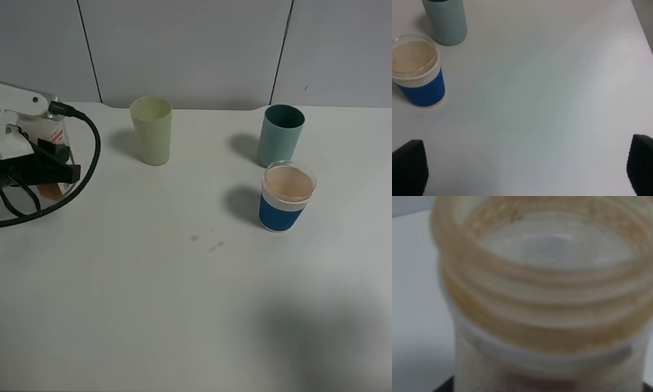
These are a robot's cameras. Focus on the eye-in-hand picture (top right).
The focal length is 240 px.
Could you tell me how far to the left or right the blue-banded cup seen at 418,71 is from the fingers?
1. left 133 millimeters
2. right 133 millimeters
1.
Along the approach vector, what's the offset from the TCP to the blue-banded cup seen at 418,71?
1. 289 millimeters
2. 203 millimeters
2.
